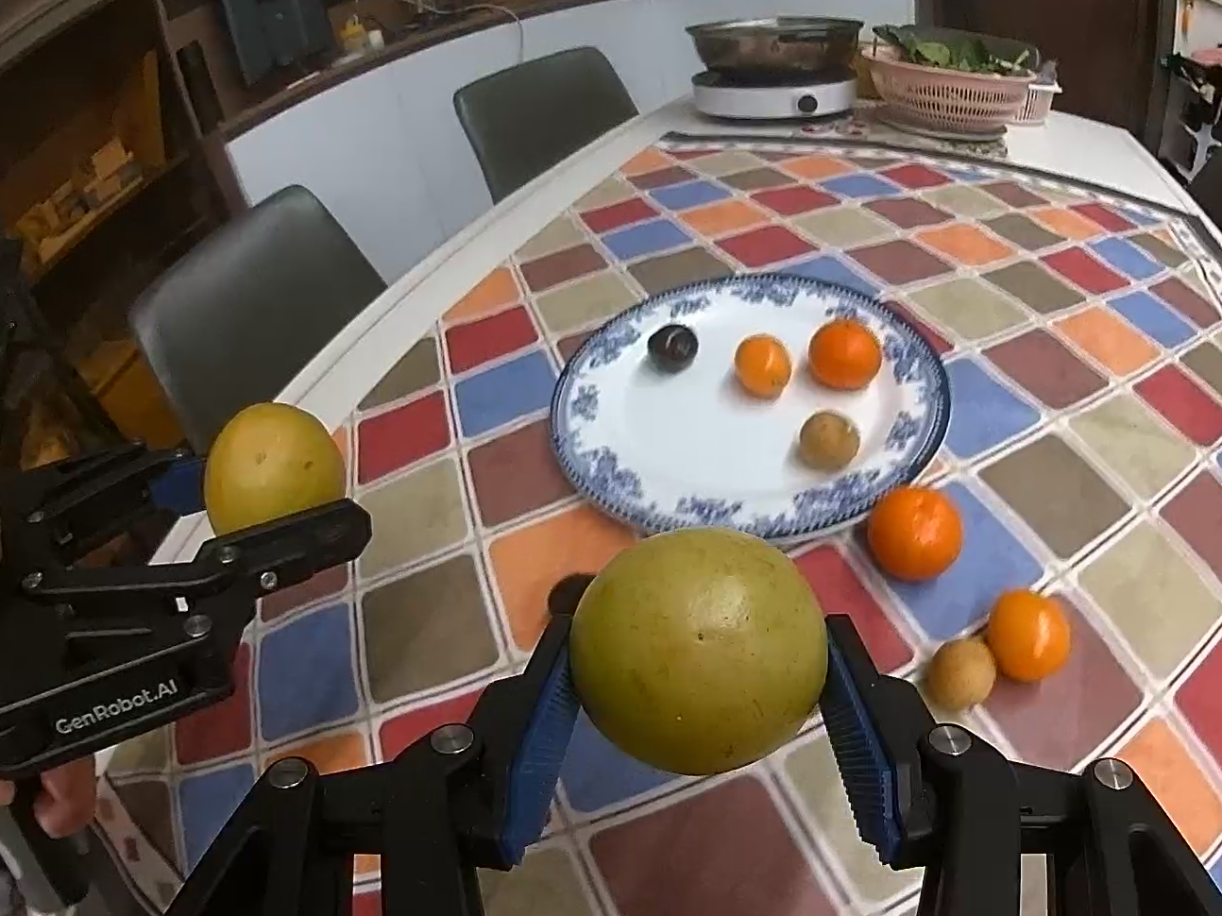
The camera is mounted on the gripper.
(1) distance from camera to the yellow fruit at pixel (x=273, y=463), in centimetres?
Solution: 12.4 centimetres.
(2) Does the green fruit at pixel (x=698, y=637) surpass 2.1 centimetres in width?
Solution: Yes.
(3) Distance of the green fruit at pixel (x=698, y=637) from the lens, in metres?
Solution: 0.093 metres.
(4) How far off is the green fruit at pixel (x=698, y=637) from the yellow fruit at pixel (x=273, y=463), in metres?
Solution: 0.120 metres.
